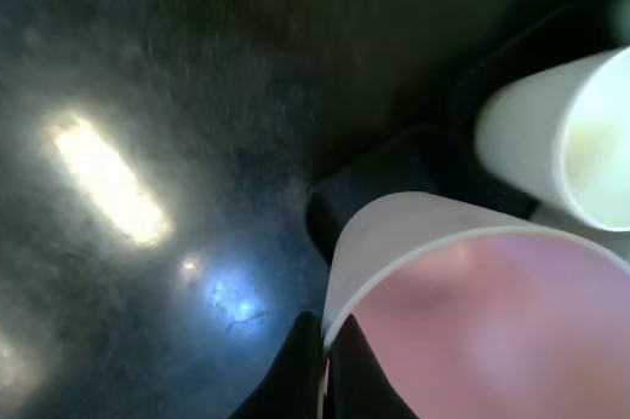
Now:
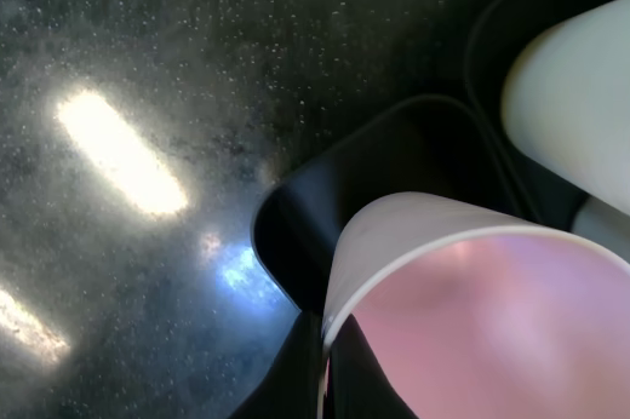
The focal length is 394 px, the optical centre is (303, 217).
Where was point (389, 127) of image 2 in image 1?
[383, 148]
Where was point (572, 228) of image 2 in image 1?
hidden
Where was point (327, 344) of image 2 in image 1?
on the gripper
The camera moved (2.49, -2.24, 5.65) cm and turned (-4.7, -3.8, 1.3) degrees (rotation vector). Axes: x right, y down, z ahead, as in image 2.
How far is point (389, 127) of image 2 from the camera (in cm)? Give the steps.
In image 1: (383, 148)
Lens distortion: small
Corrected for the turn = (383, 148) rotated by (4.7, 3.8, -1.3) degrees = (410, 111)
Disparity in x = 410 - 389 = 21 px
Pixels from centre = 410 - 303 = 107 px
Depth = (focal length × move right - pixels from centre × move ahead) / disparity = (394 × 2.49 - 107 × 5.65) / 21 = (981.06 - 604.55) / 21 = 376.51 / 21 = 17.9 cm
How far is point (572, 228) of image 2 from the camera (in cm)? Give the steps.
In image 1: hidden, so can't triangulate
Depth by eye ≈ 19.1 cm
